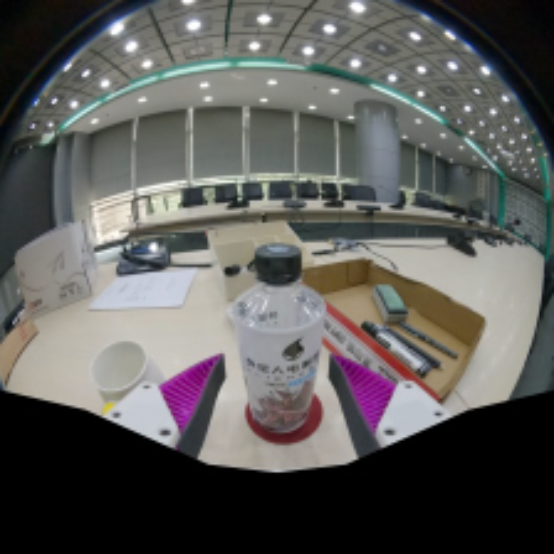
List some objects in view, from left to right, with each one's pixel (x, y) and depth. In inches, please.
1. white cup: [117, 369], 7.4 in
2. white paper sheet: [171, 288], 19.6 in
3. black office chair: [189, 196], 164.8 in
4. beige box: [228, 246], 20.2 in
5. black office chair: [228, 191], 180.2 in
6. black office chair: [251, 191], 188.3 in
7. clear plastic bottle: [280, 320], 5.1 in
8. black office chair: [283, 189], 191.0 in
9. black office chair: [307, 189], 203.3 in
10. red round coaster: [312, 421], 7.9 in
11. black office chair: [330, 191], 224.7 in
12. cardboard box tray: [347, 285], 19.2 in
13. black office chair: [347, 191], 231.8 in
14. black office chair: [419, 199], 123.5 in

